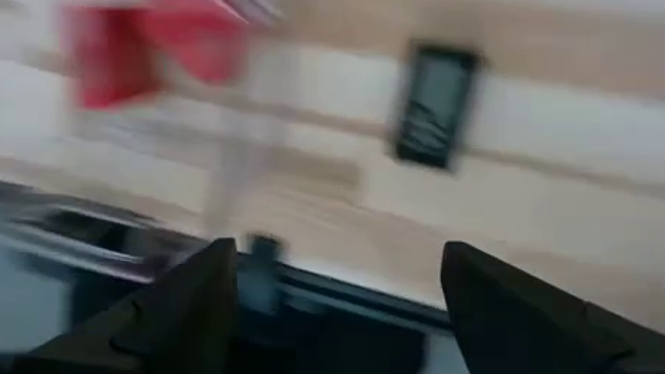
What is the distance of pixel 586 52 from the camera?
0.233m

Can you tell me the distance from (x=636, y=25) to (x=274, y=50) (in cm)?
17.7

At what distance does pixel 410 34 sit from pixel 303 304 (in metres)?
0.187

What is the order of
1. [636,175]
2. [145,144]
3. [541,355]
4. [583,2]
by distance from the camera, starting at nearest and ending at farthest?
1. [541,355]
2. [583,2]
3. [636,175]
4. [145,144]

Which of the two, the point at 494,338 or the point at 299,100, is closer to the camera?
the point at 494,338

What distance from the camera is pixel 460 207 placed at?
277 mm

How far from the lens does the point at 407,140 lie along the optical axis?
257mm

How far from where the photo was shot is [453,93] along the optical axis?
0.242 metres

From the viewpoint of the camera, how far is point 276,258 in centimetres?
31.8

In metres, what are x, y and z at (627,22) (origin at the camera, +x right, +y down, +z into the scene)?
(0.134, -0.075, 0.225)

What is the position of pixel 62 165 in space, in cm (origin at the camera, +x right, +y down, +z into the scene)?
(-20.2, -1.6, 33.8)

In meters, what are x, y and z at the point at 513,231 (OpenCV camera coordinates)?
(0.100, 0.025, 0.275)

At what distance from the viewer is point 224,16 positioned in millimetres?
238

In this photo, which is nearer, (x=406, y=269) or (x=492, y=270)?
(x=492, y=270)

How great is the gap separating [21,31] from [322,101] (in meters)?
0.216

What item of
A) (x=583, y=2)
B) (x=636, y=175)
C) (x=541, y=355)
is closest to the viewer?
(x=541, y=355)

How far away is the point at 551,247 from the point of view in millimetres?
273

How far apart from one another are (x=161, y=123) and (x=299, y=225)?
11.2cm

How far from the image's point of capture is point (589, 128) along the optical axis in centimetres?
24.6

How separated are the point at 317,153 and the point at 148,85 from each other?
108mm

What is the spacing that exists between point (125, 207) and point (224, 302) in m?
0.279

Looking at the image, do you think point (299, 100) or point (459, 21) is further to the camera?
point (299, 100)

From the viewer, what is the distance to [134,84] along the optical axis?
261 mm
